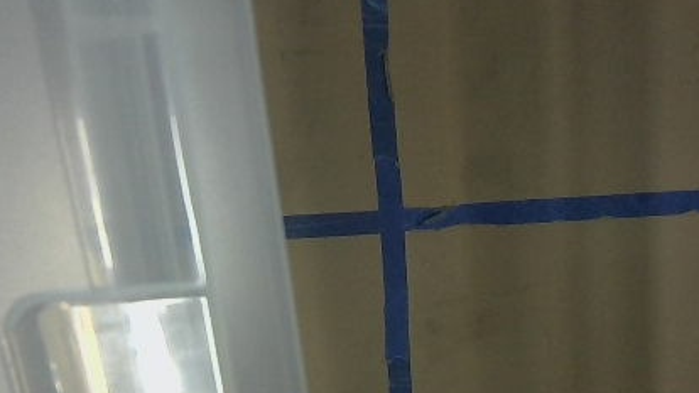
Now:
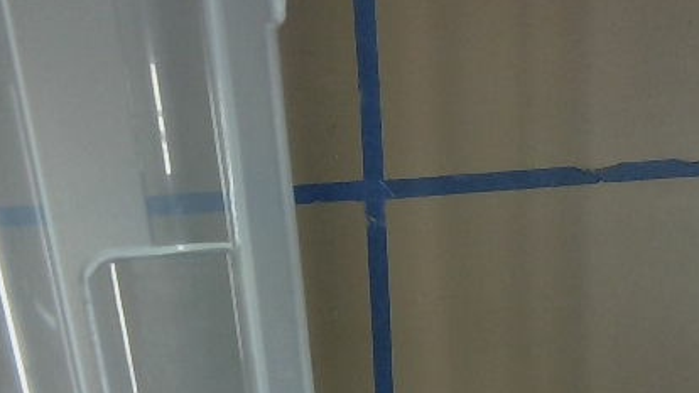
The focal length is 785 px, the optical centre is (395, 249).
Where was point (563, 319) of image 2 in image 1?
out of view
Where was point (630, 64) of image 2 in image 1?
out of view
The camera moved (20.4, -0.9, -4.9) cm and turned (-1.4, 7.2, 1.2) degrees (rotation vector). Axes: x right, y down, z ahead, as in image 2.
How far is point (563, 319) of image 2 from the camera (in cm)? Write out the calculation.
Match in image 1: out of view, so can't triangulate
Depth ≈ 42.6 cm
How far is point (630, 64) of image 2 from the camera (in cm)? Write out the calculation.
Match in image 1: out of view, so can't triangulate
Depth ≈ 38.5 cm
